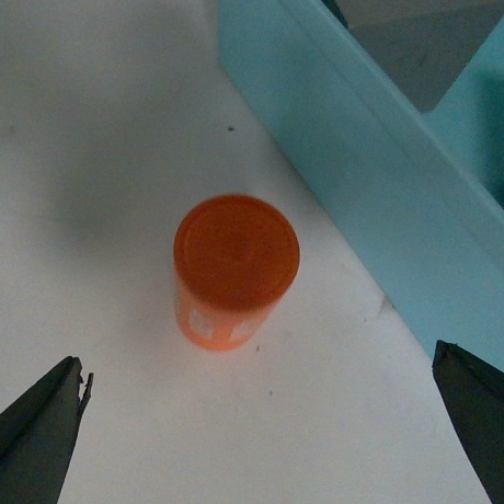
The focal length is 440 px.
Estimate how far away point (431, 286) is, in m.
0.194
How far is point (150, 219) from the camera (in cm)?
25.1
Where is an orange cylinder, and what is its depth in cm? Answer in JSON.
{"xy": [235, 245], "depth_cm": 16.0}
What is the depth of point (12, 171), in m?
0.254
